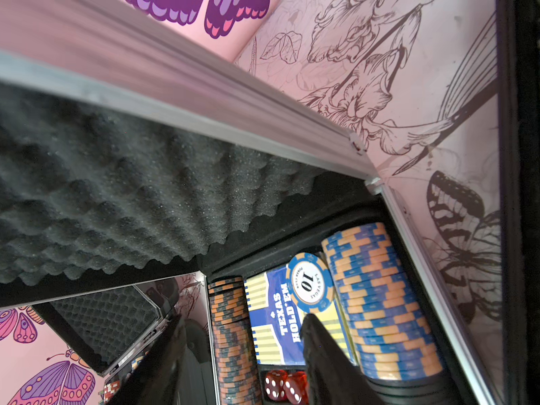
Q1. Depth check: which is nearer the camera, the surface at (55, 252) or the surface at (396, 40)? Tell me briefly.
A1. The surface at (55, 252), it seems.

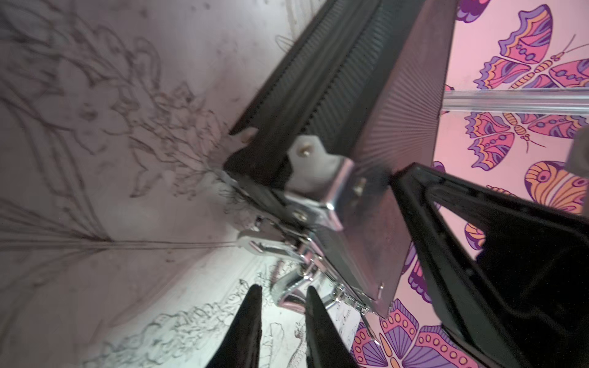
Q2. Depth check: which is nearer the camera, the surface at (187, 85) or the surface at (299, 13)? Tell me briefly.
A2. The surface at (187, 85), it seems.

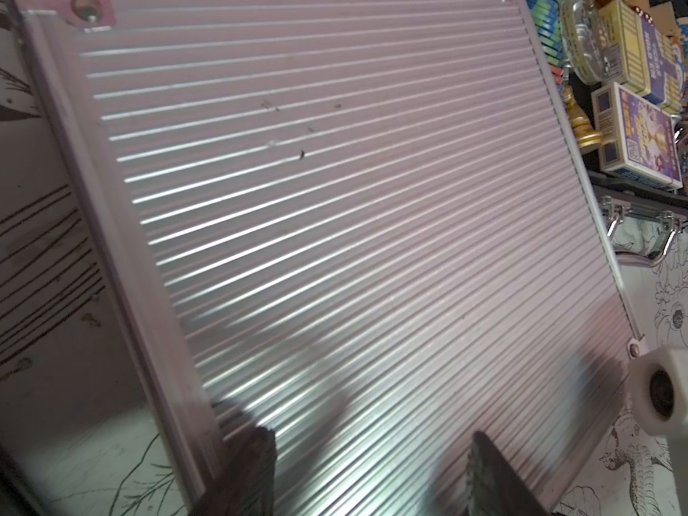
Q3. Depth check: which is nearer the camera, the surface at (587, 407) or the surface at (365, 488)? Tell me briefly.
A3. The surface at (365, 488), it seems.

